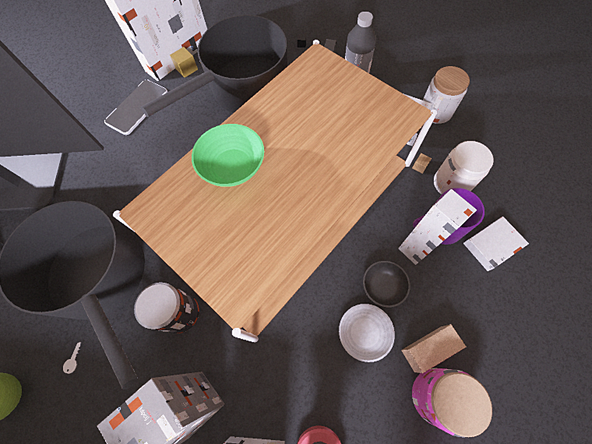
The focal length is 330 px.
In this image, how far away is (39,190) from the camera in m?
0.739

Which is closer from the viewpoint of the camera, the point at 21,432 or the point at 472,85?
the point at 21,432

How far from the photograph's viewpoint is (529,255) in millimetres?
654

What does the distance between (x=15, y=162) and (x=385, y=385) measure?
0.930 m

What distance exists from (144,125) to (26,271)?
400 mm

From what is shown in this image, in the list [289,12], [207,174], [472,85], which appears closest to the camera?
[207,174]

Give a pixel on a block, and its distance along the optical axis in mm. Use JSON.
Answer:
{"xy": [184, 61], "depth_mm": 830}

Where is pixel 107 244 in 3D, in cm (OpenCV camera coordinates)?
(-39.2, 4.6, 69.1)

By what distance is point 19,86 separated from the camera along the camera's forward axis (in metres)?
0.519

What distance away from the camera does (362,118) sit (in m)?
0.584

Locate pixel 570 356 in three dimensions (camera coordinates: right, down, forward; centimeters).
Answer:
(48.6, 23.7, 58.3)

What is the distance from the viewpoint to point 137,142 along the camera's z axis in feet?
2.597

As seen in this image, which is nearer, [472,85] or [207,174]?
[207,174]

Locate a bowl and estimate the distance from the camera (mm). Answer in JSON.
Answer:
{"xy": [386, 283], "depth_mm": 639}

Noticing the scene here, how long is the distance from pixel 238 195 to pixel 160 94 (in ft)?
1.566

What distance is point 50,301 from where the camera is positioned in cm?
64.0

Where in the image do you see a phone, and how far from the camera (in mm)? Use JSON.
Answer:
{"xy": [132, 107], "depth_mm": 821}

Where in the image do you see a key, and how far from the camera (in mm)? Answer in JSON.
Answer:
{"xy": [72, 361], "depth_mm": 607}

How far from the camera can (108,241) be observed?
2.273 ft

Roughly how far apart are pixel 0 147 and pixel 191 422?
0.647 m

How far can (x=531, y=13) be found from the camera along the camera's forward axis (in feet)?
2.985
